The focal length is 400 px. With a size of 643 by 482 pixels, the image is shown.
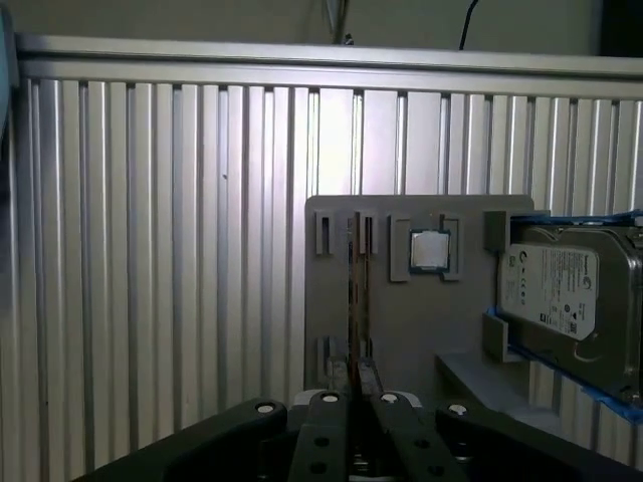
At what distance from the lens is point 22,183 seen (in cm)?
34.0

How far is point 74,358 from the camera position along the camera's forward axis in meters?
0.350

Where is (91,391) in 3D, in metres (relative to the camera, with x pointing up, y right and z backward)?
(-0.132, -0.208, -0.355)

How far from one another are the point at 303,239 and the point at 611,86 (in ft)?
1.026

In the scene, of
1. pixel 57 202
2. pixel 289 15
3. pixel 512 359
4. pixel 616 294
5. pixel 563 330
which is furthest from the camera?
pixel 289 15

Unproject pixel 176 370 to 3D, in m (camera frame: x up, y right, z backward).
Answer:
(-0.112, -0.131, -0.356)

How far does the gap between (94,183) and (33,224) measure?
0.213ft

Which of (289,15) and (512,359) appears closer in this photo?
(512,359)

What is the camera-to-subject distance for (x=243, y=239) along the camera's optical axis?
35.1 centimetres

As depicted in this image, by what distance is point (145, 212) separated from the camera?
1.135 ft

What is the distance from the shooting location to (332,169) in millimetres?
351

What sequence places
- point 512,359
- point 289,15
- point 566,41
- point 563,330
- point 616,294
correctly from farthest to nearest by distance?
point 566,41 → point 289,15 → point 512,359 → point 563,330 → point 616,294

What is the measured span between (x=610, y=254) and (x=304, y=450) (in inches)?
8.86

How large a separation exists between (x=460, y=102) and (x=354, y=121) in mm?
97

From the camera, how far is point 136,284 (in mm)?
350

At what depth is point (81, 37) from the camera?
0.334 metres

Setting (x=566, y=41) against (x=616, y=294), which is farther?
(x=566, y=41)

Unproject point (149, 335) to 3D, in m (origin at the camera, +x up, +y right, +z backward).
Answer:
(-0.080, -0.154, -0.352)

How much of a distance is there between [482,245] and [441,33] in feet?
1.583

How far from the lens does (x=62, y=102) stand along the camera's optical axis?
1.109 ft

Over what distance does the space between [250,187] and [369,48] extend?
159mm

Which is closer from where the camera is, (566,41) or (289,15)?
(289,15)

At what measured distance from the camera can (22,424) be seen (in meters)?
0.353
